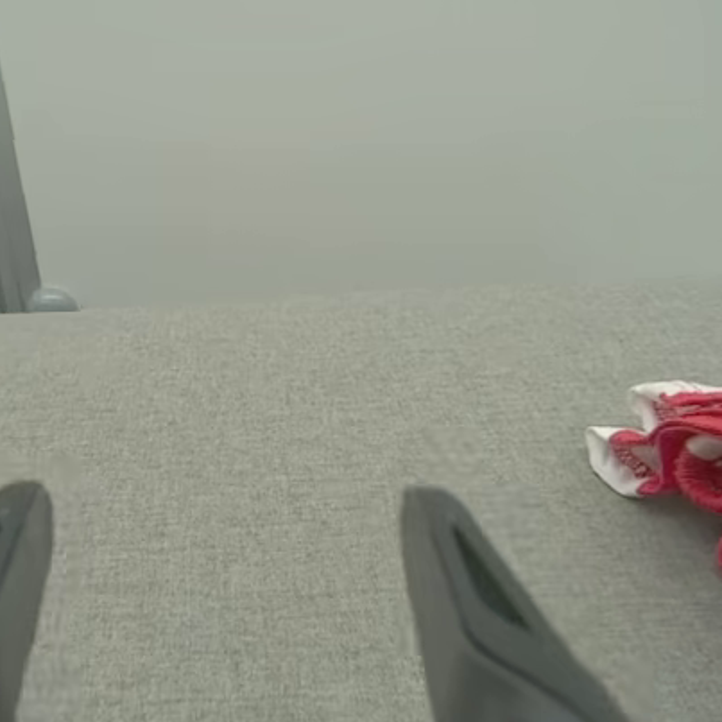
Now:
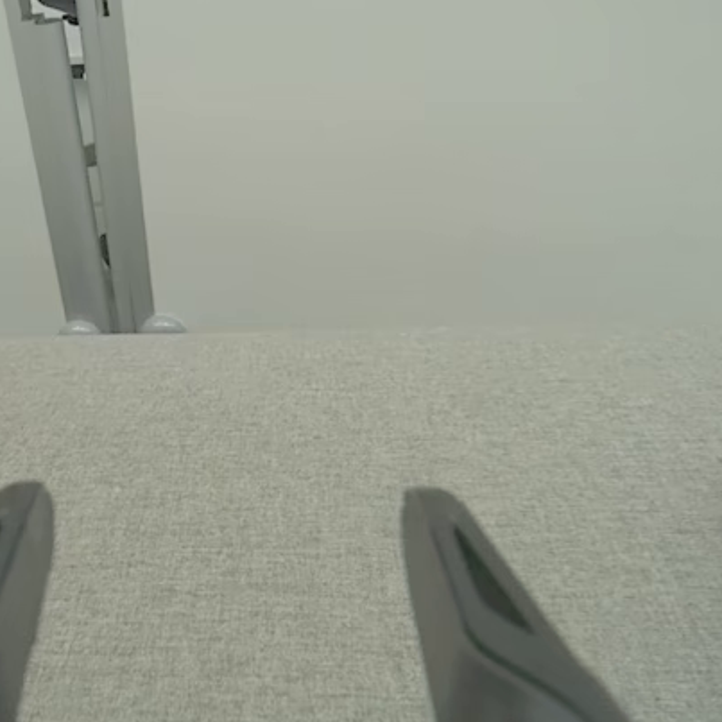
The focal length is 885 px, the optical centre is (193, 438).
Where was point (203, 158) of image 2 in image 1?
[78, 122]
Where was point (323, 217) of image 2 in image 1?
[206, 181]
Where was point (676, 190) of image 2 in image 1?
[553, 145]
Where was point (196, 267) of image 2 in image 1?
[79, 236]
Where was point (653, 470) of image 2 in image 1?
[504, 442]
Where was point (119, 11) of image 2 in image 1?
out of view
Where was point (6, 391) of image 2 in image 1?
out of view
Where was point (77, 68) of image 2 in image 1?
out of view
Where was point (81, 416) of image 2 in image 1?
out of view
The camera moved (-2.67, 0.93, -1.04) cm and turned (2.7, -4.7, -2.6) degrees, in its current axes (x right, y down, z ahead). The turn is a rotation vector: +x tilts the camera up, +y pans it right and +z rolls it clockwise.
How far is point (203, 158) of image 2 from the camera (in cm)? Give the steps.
In image 1: (78, 122)
Lens distortion: small
With the camera's turn undone = (78, 122) rotated by (-2.7, 4.7, 2.6) degrees = (166, 167)
Parallax in x = 166 - 203 = -37 px
Pixels from centre = 166 - 193 = -27 px
Depth = (focal length · move right - pixels from centre · move ahead) / parallax = (885 · (-2.67) - (-27) · (-1.04)) / (-37) = (-2362.95 - 28.08) / (-37) = -2391.03 / (-37) = 64.6 cm
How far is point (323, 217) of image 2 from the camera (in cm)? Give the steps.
In image 1: (206, 181)
Lens distortion: small
With the camera's turn undone = (206, 181) rotated by (-2.7, 4.7, 2.6) degrees = (289, 227)
Parallax in x = 289 - 323 = -34 px
Pixels from centre = 289 - 193 = 96 px
Depth = (focal length · move right - pixels from centre · move ahead) / parallax = (885 · (-2.67) - 96 · (-1.04)) / (-34) = (-2362.95 - (-99.84)) / (-34) = -2263.11 / (-34) = 66.6 cm
